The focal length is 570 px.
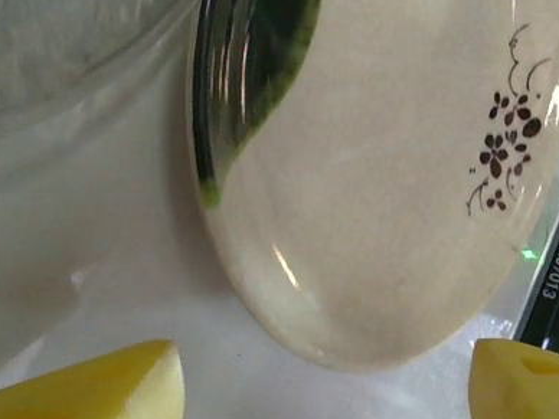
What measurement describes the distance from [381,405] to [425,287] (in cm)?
4.2

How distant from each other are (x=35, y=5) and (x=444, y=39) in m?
0.117

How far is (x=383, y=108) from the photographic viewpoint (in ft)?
0.503

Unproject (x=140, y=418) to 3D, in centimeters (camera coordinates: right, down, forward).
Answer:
(-1.8, 2.8, 7.9)

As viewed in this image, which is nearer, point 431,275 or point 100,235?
point 100,235

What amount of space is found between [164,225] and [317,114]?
4.6cm

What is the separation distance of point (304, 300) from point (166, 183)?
5.4cm

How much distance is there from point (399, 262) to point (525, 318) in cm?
11.6

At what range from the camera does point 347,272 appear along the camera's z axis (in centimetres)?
16.0

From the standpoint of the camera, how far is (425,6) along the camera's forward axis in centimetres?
15.5

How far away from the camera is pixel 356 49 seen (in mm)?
141

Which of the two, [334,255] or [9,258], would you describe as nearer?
[9,258]

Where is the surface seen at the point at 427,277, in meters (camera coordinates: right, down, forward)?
(0.047, 0.021, 0.180)

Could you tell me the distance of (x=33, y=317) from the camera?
0.104 m

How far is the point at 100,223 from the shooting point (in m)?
0.107

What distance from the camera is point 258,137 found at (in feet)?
0.416

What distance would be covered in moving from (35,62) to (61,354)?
0.174 feet

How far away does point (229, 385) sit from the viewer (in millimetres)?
140

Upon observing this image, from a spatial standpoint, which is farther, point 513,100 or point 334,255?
point 513,100

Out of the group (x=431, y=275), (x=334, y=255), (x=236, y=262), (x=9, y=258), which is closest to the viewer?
(x=9, y=258)

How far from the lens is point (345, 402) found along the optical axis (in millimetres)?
174

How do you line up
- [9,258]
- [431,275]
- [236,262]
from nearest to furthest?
1. [9,258]
2. [236,262]
3. [431,275]

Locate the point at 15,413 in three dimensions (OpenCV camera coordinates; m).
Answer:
(-0.033, 0.025, 0.075)
